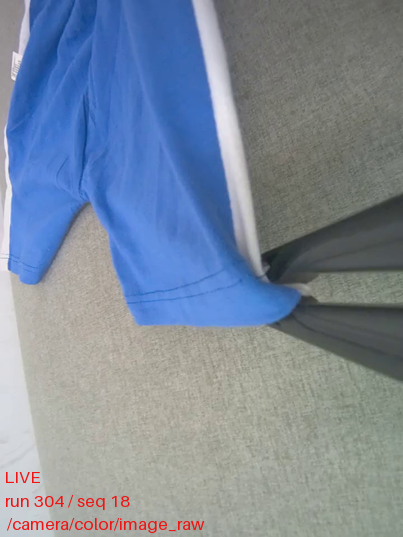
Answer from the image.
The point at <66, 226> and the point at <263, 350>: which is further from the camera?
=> the point at <66, 226>
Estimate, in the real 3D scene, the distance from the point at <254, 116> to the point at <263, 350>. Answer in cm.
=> 13.1 centimetres
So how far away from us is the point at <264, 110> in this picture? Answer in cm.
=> 15.5 centimetres
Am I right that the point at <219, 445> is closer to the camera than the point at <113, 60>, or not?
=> yes
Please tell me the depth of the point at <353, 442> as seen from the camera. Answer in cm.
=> 13.0 centimetres
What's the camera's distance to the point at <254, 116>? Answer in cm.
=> 15.8 centimetres
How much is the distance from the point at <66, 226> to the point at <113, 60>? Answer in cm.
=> 12.9 centimetres
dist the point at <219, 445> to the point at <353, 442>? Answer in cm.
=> 7.6 centimetres
